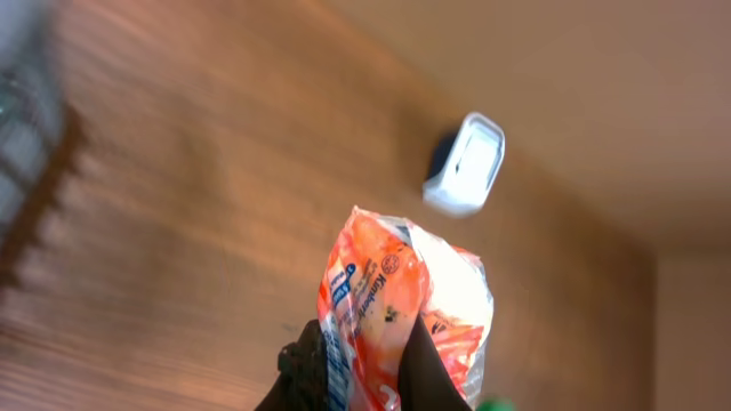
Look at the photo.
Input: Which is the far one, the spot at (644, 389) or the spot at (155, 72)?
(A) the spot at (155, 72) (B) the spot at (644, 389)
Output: B
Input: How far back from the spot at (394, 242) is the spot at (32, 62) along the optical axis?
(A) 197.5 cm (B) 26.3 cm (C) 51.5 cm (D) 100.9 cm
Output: B
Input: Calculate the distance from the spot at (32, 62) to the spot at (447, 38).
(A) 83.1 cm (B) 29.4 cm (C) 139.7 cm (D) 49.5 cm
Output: D
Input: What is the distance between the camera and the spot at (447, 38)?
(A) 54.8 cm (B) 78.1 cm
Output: A
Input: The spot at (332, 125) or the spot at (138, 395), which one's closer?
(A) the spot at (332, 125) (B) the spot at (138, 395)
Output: B
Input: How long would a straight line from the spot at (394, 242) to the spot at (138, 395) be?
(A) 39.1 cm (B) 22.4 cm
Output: A
